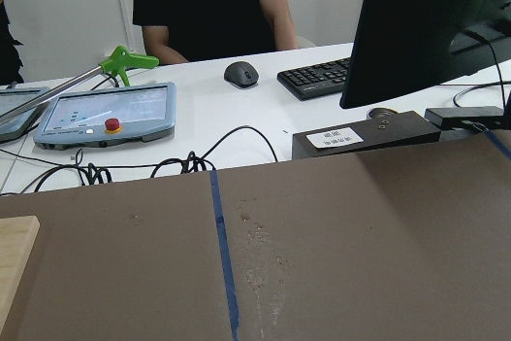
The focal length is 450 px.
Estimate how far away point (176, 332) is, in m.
0.435
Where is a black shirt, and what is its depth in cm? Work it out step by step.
Location: (206, 1)
Edges: (134, 11), (261, 11)
Span in the image = 261 - 134 = 127 px
True span ≈ 42.3 cm
Depth = focal length · true span / span in the image = 450 · 42.3 / 127 = 149.9 cm
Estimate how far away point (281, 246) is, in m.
0.513
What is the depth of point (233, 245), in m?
0.522
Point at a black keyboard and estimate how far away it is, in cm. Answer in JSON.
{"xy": [313, 81], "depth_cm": 104.4}
